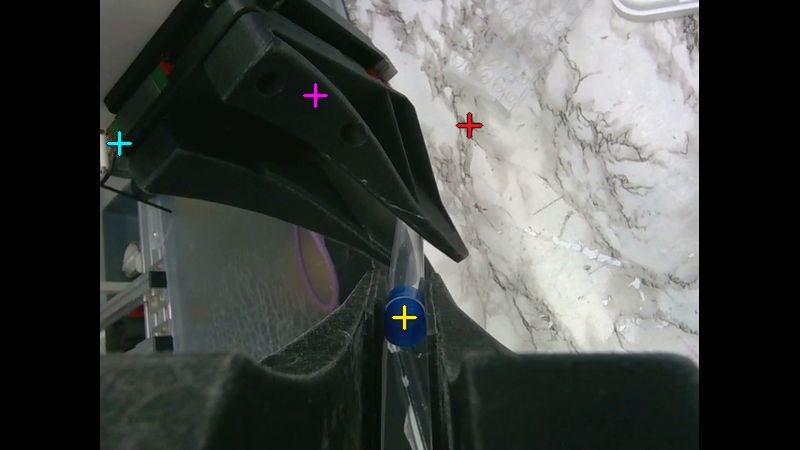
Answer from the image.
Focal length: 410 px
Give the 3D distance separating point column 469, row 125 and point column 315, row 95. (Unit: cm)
Approximately 32.1 centimeters
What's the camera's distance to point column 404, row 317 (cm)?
Approximately 11.8 centimeters
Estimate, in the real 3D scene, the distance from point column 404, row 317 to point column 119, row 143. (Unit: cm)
Approximately 9.7 centimeters
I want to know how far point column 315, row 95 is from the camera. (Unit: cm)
Approximately 12.0 centimeters
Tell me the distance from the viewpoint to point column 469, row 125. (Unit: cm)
Approximately 41.9 centimeters
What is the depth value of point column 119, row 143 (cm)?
Approximately 12.1 centimeters
